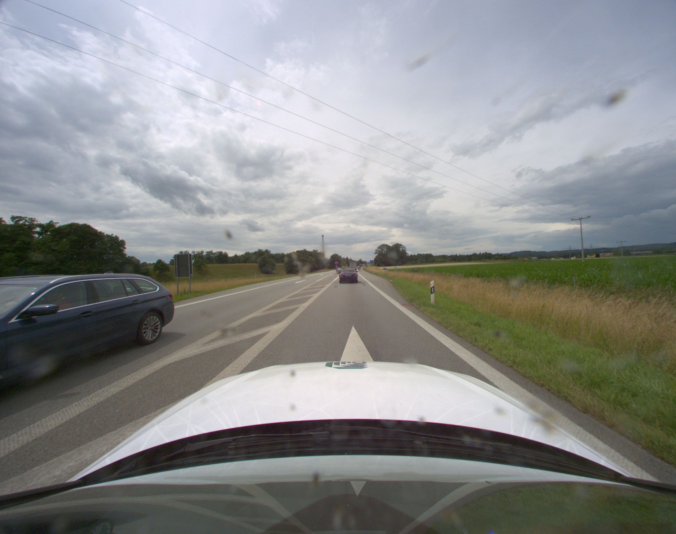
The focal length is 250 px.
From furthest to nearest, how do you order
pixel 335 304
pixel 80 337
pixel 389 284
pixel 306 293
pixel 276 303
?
pixel 389 284, pixel 306 293, pixel 276 303, pixel 335 304, pixel 80 337

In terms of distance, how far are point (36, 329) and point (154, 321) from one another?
217 cm

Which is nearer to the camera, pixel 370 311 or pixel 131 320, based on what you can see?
pixel 131 320

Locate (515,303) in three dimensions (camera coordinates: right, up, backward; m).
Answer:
(5.42, -1.17, -7.90)

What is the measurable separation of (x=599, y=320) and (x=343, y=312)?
20.4ft

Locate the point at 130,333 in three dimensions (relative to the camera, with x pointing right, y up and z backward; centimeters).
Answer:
(-403, -128, -481)

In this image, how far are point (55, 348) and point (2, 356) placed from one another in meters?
0.53

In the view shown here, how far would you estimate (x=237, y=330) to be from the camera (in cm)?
616

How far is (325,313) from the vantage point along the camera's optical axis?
825cm

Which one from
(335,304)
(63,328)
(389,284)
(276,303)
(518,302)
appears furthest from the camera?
(389,284)

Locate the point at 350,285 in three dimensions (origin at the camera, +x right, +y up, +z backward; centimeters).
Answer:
(66, -163, -2114)

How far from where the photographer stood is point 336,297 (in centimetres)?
1273

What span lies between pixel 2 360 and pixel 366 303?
909 cm

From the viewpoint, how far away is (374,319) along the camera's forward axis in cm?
721

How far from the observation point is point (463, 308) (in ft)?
30.6

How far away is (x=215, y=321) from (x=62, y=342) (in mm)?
3709

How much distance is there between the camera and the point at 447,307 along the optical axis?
8506 mm

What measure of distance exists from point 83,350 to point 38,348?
2.50 feet

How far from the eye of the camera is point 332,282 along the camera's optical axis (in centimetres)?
2550

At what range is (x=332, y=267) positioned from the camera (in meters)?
61.7

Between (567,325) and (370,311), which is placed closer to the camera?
(567,325)

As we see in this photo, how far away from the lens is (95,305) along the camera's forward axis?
13.9ft
